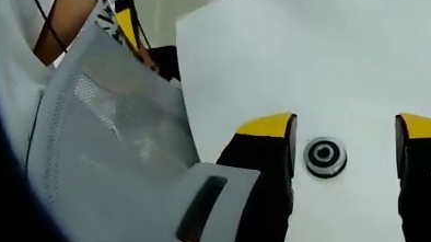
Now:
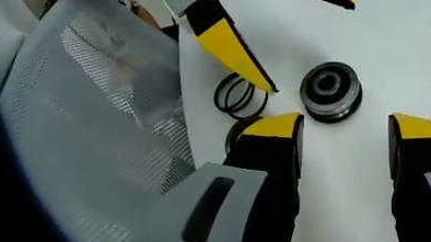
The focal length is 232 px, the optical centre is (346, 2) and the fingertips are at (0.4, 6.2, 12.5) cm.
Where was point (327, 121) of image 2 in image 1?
[322, 176]
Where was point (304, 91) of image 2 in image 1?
[306, 155]
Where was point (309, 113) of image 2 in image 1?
[308, 169]
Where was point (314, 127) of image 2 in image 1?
[313, 180]
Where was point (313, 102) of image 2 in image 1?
[312, 163]
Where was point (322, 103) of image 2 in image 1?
[319, 166]
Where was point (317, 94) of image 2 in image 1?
[316, 160]
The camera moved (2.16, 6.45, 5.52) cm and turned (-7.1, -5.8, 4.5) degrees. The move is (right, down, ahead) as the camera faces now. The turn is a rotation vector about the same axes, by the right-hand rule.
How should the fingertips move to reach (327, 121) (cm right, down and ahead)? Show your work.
Same point in image 1: (322, 176)
Lens distortion: large, but it has little effect on this depth
With the camera's turn undone = (322, 176) rotated by (7.1, 5.8, -4.5) degrees = (358, 135)
Disparity in x = 358 − 327 = 31 px
Pixels from centre = 358 − 346 = 12 px
Depth = (focal length × move right − pixels from centre × move ahead) ÷ disparity = (232 × 2.16 − 12 × 5.52) ÷ 31 = (501.12 − 66.24) ÷ 31 = 434.88 ÷ 31 = 14.0 cm
Right of the camera ≈ -1.2 cm
Down from the camera ≈ 7.9 cm
Offset = (right, down, depth) − fingertips = (-1.2, 7.9, 14.0) − (0.4, 6.2, 12.5) = (-1.6, 1.7, 1.5) cm
Would closing now pinch that exact spot? maybe
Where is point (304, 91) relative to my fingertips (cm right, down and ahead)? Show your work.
Same point in image 1: (306, 155)
Lens distortion: too large to triangulate
Depth ≈ 14.9 cm
Right of the camera ≈ -2.9 cm
Down from the camera ≈ 6.1 cm
Offset = (right, down, depth) − fingertips = (-2.9, 6.1, 14.9) − (0.4, 6.2, 12.5) = (-3.3, -0.1, 2.4) cm
Would closing now pinch that exact spot? no
